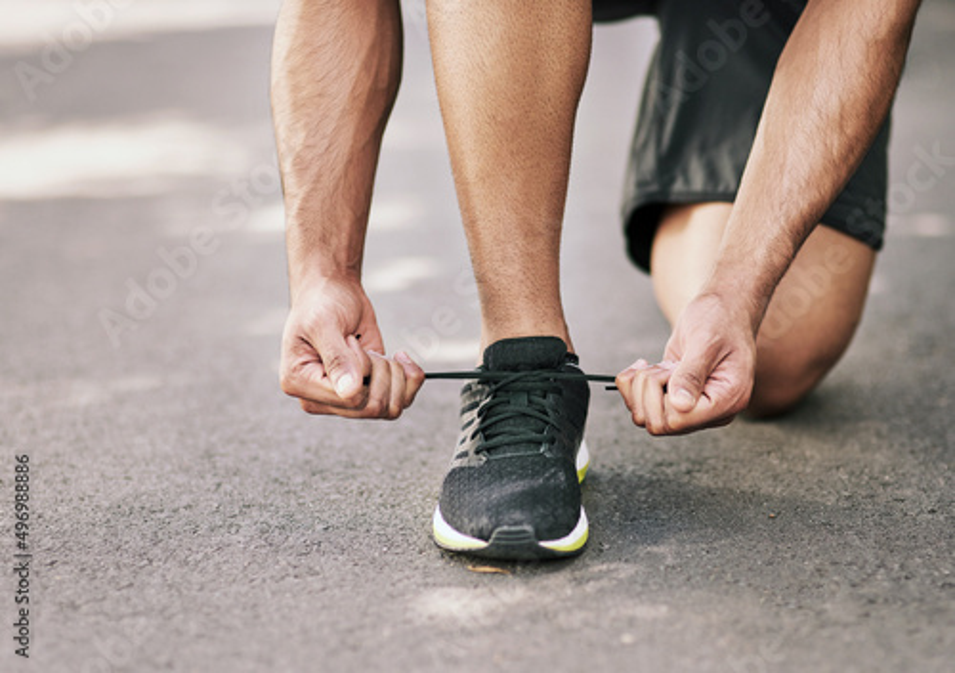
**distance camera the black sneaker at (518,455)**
Roughly 1249 mm

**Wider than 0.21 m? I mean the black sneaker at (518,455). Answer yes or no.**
No

